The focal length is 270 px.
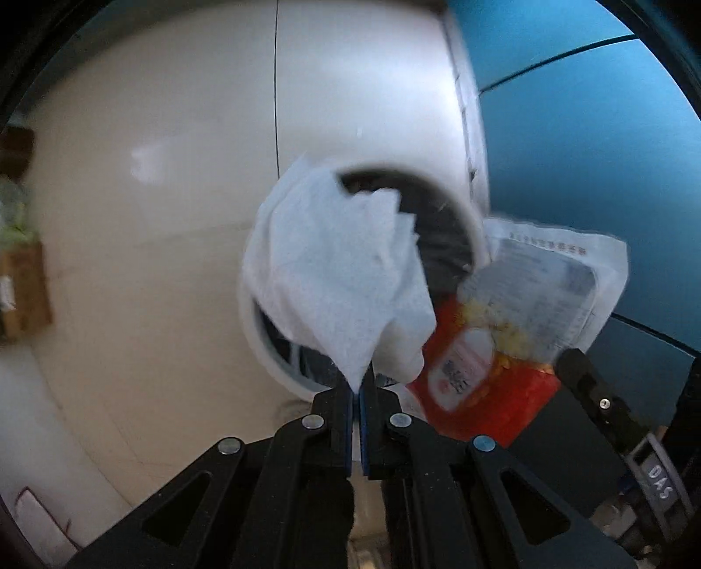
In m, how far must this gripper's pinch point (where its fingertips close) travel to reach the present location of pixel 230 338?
0.416

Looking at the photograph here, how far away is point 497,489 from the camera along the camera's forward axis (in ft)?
0.150

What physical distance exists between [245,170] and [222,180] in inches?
1.81

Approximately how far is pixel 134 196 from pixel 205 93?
0.794ft

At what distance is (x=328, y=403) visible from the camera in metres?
0.092

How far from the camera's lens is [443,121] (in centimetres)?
44.7

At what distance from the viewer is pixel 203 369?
1.559 feet

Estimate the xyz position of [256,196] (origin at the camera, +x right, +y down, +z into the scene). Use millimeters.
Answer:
(-163, -179, 421)

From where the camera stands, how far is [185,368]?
1.530 feet

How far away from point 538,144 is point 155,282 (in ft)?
2.351

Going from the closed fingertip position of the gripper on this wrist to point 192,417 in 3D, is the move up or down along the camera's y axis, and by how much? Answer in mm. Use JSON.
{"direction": "down", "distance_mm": 244}

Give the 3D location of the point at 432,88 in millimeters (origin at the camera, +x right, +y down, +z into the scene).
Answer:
(177, -454, 421)

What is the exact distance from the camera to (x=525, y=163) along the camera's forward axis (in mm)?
329

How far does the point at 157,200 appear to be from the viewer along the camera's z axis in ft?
1.230

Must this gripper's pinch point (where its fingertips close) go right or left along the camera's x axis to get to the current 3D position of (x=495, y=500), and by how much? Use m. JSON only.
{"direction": "right", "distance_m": 0.035}

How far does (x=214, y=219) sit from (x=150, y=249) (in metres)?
0.149

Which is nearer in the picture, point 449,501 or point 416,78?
point 449,501

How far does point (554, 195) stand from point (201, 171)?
1.921 feet

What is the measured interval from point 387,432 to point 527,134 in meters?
0.478

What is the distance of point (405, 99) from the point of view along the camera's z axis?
16.57 inches

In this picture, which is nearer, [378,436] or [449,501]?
[449,501]

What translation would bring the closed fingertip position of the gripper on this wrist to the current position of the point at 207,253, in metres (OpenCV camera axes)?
(-0.257, -0.116, 0.295)

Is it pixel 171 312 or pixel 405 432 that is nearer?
pixel 405 432

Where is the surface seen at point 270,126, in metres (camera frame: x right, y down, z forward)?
(-0.144, -0.310, 0.391)

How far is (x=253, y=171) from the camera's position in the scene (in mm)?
407

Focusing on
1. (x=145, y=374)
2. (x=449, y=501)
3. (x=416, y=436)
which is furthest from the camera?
(x=145, y=374)

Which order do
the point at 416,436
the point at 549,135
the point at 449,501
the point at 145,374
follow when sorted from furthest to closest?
the point at 145,374 > the point at 549,135 > the point at 416,436 > the point at 449,501
